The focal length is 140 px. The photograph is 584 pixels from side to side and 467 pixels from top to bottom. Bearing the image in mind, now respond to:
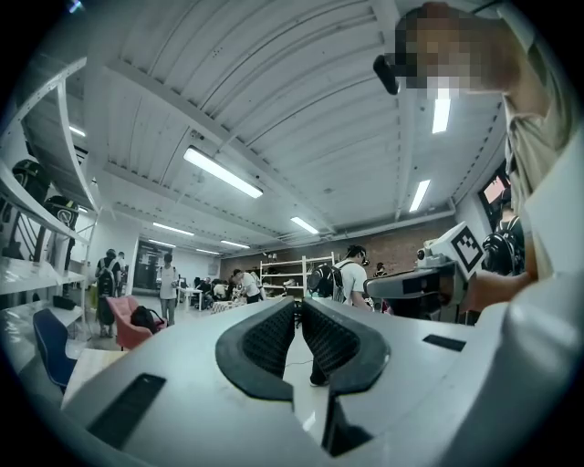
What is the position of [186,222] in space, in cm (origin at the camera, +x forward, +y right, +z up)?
(366.2, -326.0, 22.7)

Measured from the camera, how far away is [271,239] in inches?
196.36

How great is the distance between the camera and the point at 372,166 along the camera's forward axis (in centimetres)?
190.3

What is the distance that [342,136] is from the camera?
147.1cm

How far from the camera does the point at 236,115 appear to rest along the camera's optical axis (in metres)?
1.191

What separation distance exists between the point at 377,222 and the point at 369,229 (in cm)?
36.4

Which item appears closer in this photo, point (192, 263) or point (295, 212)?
point (295, 212)

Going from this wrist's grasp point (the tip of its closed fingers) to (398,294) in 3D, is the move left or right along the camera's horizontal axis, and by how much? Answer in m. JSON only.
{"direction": "right", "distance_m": 0.138}

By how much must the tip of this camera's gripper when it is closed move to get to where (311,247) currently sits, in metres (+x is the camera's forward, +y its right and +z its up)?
(4.642, 0.671, -0.582)

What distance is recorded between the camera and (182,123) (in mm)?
1123

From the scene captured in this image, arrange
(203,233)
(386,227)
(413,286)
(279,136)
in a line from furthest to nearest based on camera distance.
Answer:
(203,233)
(386,227)
(279,136)
(413,286)

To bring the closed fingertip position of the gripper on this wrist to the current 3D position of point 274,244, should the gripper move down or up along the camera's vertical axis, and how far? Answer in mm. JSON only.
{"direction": "down", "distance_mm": 525}

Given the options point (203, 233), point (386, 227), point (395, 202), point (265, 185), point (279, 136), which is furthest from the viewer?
point (203, 233)

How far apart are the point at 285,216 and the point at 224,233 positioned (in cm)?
262.3

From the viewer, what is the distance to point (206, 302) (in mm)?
4342

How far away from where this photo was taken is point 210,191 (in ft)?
7.995

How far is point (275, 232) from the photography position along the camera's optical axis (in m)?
4.651

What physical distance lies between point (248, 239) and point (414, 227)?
5658 mm

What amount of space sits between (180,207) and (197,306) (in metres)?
3.816

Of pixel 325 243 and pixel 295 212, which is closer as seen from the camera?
pixel 295 212

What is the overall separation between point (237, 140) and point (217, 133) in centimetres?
28.3

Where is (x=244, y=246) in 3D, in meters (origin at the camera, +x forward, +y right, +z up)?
(4.975, -1.793, -0.646)

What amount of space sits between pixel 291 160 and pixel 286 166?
150 mm

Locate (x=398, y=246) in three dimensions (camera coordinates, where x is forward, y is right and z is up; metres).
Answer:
(3.387, 3.052, -0.499)

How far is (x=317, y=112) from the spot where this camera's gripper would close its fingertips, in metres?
1.731

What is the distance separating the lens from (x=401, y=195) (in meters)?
2.285
